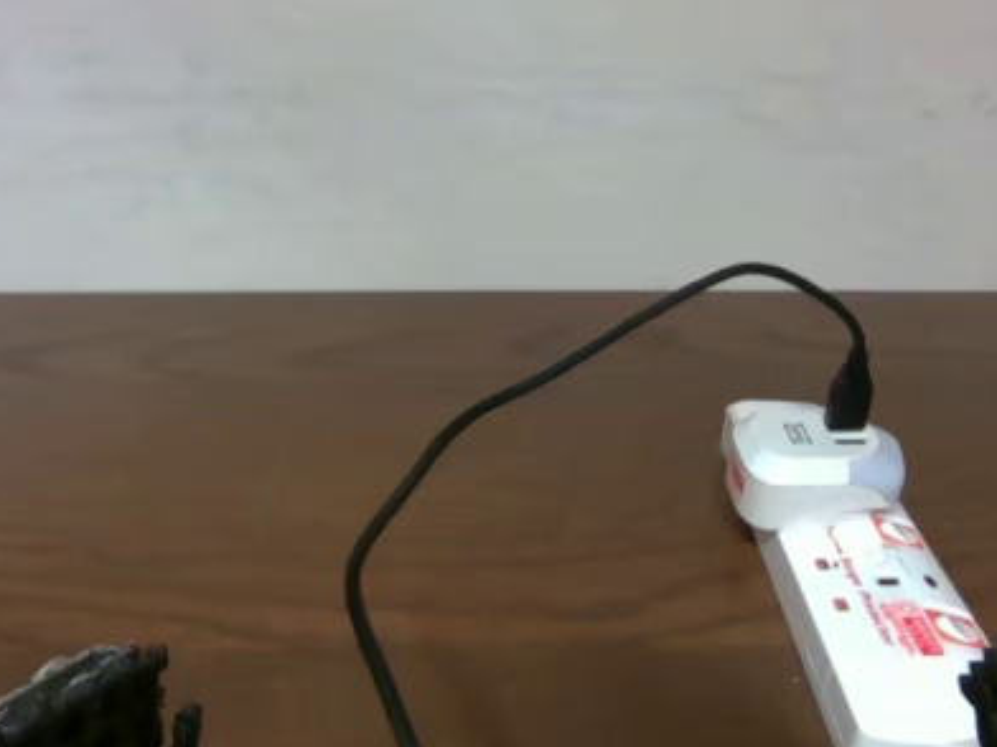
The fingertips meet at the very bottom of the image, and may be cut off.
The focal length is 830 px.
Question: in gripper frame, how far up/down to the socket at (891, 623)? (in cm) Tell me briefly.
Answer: Move the gripper 12.4 cm down.

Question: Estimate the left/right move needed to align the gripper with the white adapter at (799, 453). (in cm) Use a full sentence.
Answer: Taken left-right from the claw, the white adapter at (799, 453) is located 10.1 cm right.

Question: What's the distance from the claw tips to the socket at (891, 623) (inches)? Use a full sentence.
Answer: The distance from the fingertips to the socket at (891, 623) is 9.6 in.

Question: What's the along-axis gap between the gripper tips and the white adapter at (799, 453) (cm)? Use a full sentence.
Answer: The white adapter at (799, 453) lies ahead of the gripper tips, along the gripper axis, by 22.9 cm.

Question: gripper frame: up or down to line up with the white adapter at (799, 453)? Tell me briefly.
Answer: It's down in the gripper's frame.

